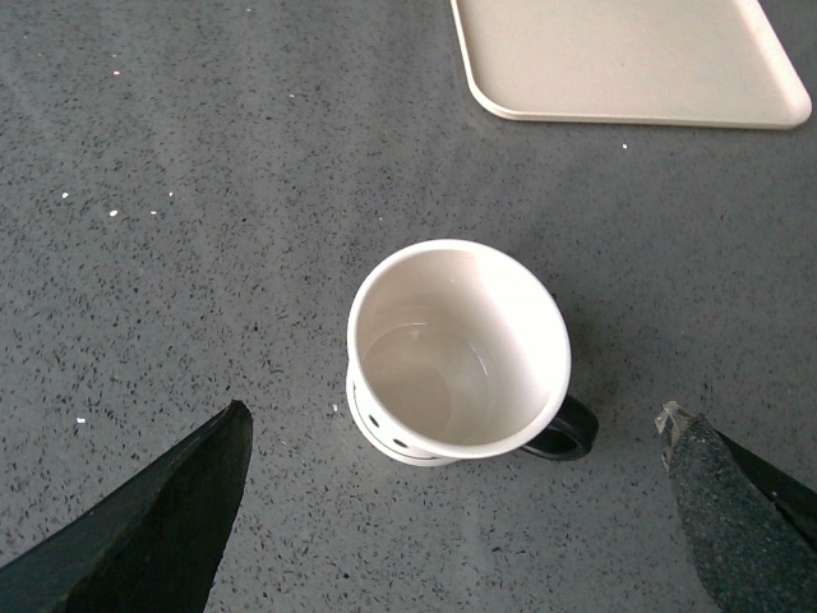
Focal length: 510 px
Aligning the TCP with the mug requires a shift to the right.
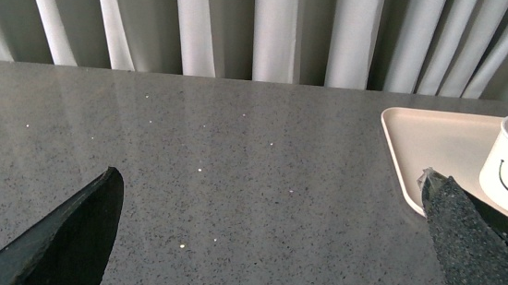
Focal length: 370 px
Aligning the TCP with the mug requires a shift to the right.
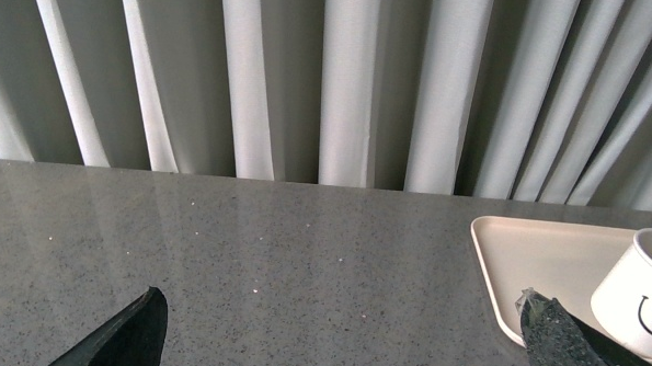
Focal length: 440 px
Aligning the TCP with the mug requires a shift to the right.
